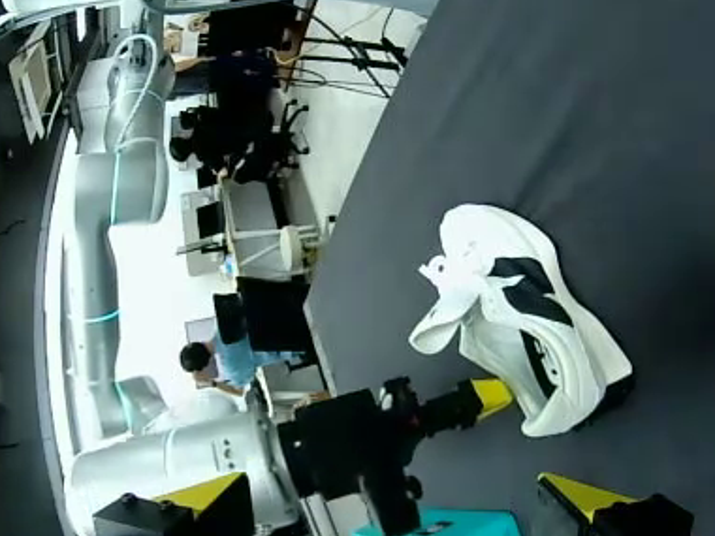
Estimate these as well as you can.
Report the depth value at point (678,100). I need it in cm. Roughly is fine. 23
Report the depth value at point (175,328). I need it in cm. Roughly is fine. 333
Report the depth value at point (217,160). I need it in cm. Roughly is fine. 338
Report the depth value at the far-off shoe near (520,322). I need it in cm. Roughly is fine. 33
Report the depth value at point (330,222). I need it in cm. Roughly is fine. 312
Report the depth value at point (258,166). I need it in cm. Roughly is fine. 368
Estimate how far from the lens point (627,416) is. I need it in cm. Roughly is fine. 31
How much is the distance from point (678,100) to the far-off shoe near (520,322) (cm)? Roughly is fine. 25
